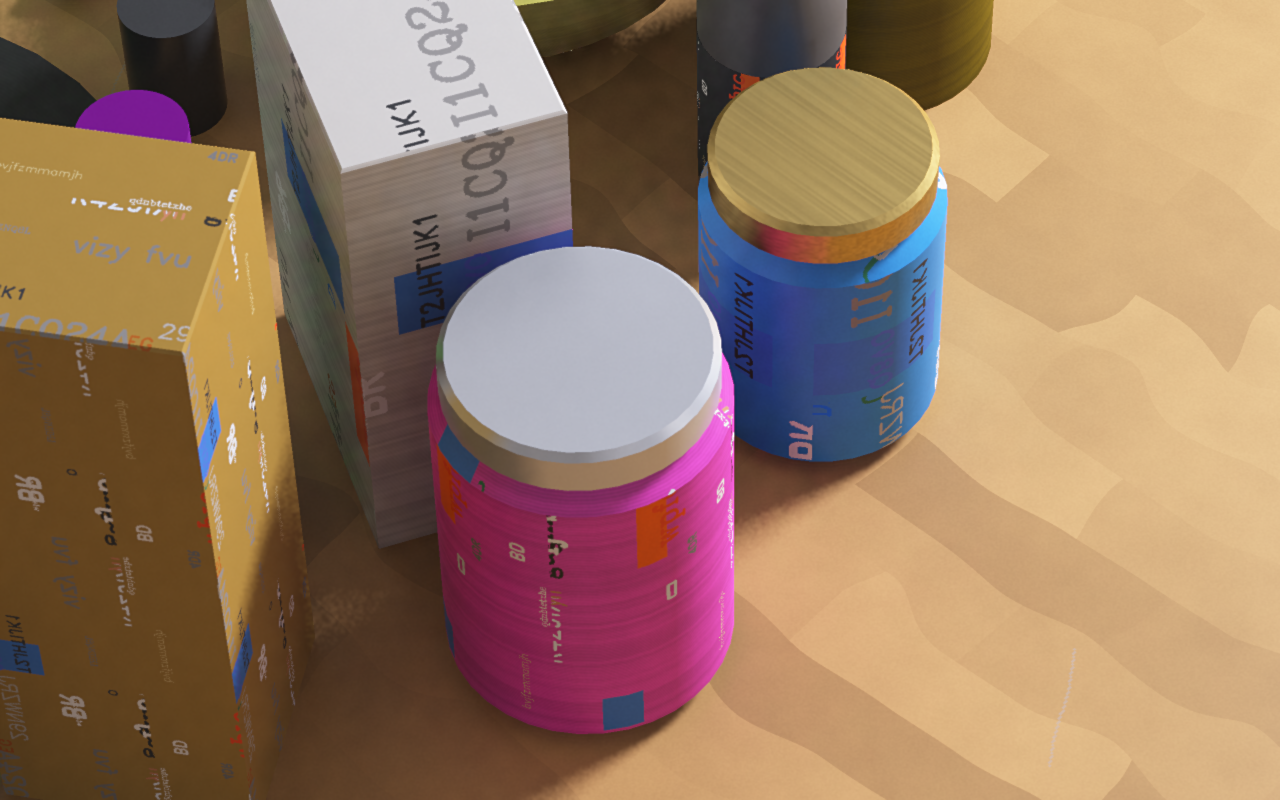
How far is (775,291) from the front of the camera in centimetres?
118.5

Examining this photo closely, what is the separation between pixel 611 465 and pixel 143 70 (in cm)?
28.5

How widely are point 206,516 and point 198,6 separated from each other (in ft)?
0.95

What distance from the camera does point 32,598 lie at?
110.1 cm

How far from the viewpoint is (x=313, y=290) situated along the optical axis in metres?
1.21

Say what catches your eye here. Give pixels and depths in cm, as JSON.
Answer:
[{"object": "box", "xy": [399, 205], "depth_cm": 112.3}]

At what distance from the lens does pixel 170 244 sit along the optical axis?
103.5 centimetres

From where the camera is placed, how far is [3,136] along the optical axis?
1.06m

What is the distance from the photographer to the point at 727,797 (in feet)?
3.84

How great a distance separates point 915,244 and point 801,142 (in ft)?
0.14

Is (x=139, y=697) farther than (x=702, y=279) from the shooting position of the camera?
No

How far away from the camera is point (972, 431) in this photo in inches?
49.27

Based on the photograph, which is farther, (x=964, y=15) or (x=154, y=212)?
(x=964, y=15)

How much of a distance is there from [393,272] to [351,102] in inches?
1.93

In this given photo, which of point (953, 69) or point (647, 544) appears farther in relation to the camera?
point (953, 69)

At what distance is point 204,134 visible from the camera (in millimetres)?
1333

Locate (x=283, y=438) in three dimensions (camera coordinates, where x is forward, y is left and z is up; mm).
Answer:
(1131, 93, -10)

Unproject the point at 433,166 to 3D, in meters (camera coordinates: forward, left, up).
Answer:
(1.117, 0.053, 0.060)
